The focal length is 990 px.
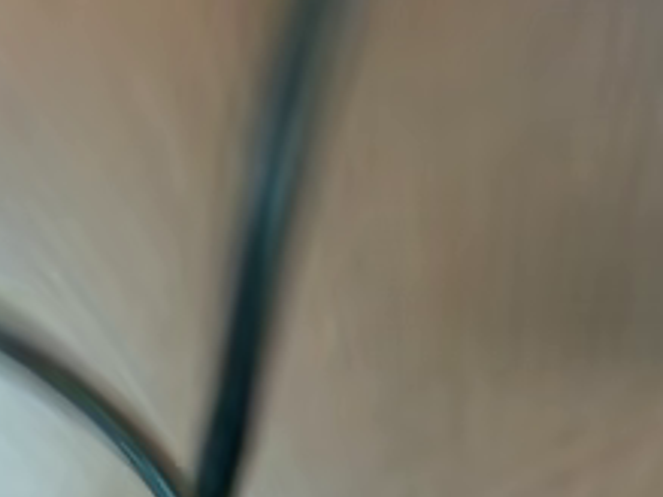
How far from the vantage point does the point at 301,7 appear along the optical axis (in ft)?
0.444

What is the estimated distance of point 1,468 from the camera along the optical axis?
15.2 cm

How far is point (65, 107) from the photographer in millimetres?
139

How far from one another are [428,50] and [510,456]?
0.060 metres

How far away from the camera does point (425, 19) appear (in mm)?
136

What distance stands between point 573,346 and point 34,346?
0.079m

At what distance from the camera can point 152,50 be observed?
137mm

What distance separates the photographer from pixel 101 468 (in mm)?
152

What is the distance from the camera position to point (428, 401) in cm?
14.8

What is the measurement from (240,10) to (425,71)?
2.6cm

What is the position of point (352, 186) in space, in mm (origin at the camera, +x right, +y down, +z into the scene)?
(2, -8, 141)

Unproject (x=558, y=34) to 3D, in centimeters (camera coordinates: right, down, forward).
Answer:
(2.8, -2.7, 13.6)

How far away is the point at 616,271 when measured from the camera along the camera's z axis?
0.469 feet

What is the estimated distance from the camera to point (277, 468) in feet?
0.495

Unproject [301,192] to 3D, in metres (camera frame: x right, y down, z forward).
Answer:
(-0.005, -0.008, 0.141)

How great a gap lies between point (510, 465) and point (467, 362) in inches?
0.69
